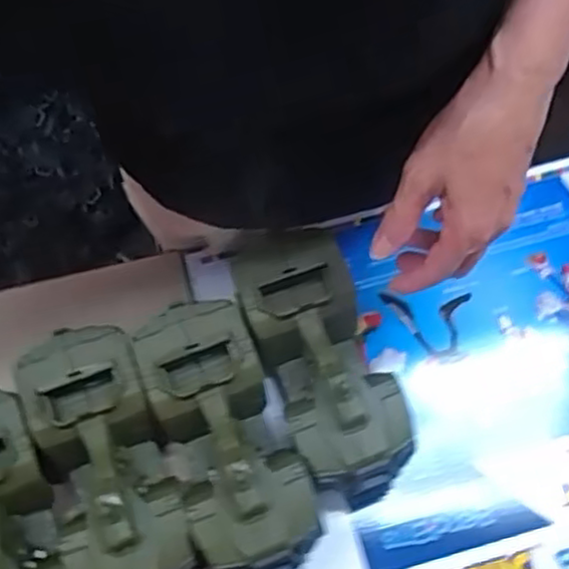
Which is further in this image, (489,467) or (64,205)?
(64,205)

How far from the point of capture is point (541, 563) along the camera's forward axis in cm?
47.7

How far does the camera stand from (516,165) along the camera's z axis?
36.5 cm

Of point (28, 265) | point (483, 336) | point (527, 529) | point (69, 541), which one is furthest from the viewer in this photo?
point (28, 265)

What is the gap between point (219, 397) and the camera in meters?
0.465

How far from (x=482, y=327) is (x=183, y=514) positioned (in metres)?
0.268

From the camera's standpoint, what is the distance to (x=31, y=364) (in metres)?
0.467

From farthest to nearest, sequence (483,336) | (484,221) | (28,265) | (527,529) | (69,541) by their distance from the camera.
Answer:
(28,265), (483,336), (527,529), (69,541), (484,221)

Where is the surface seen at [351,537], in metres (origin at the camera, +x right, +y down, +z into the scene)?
(0.047, 0.177, 0.486)

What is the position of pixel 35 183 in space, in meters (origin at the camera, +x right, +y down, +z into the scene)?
(-0.401, -0.163, 1.124)

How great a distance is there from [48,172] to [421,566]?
886mm

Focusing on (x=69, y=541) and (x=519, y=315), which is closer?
(x=69, y=541)

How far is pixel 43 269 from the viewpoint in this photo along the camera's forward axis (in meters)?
1.088

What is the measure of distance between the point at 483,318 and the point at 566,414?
93 millimetres

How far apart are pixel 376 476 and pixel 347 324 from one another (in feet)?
0.353

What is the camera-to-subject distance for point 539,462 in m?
0.507

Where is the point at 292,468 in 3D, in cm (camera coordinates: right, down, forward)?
(0.5, 11.7, 44.2)

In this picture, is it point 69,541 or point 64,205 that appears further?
point 64,205

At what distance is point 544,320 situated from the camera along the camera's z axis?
1.793 feet

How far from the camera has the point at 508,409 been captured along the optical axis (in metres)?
0.524

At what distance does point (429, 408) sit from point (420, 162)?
21.7 cm

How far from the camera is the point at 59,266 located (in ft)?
3.581

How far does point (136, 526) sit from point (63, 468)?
0.087 meters
